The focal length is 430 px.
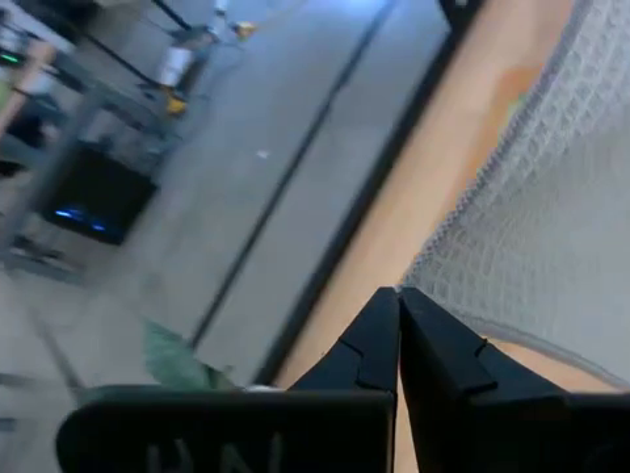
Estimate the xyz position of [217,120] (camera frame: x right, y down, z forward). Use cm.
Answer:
(-63.8, -76.7, 287.9)

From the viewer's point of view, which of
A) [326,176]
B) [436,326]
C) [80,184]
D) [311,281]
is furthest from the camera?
[80,184]

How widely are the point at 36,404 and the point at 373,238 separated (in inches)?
111.22

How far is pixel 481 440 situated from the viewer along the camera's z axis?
5.4 cm

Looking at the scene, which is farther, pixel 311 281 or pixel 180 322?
pixel 180 322

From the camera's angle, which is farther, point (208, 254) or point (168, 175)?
point (168, 175)

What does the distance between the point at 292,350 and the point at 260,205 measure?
174.2 cm

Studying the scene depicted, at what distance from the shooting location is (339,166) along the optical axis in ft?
6.772

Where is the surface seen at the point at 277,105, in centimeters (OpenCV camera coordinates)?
(-21.5, -76.9, 253.8)

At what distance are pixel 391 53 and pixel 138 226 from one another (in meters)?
1.901

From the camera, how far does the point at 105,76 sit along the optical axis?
125.41 inches

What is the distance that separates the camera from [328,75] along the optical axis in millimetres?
2371

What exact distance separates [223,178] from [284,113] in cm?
51.3

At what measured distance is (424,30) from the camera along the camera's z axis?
2127mm

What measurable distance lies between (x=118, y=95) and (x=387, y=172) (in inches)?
112.75

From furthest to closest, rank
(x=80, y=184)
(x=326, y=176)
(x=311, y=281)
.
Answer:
(x=80, y=184), (x=326, y=176), (x=311, y=281)

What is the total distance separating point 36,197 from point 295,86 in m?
1.579

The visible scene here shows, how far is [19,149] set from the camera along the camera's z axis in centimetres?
257.3

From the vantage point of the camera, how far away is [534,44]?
508 mm

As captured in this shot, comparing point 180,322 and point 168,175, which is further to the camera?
point 168,175

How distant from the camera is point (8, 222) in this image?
98.00 inches

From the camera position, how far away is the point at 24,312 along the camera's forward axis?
10.199 ft

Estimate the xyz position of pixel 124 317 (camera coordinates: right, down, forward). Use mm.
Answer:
(-1071, 456, 2492)
